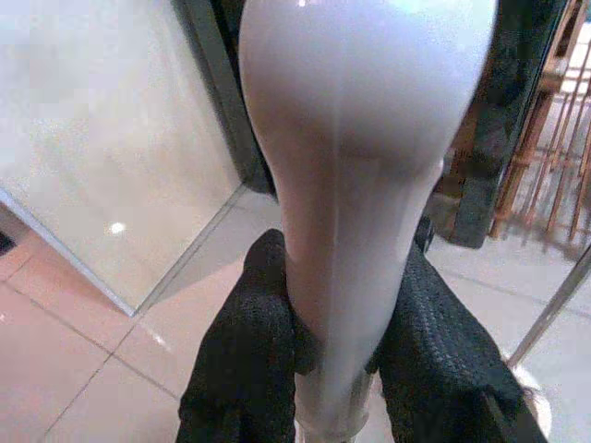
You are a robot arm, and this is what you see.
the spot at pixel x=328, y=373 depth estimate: 2.9 in
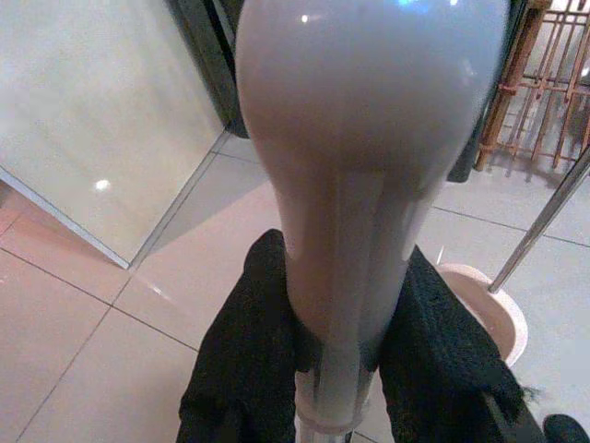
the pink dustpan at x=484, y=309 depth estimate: 30.1 in
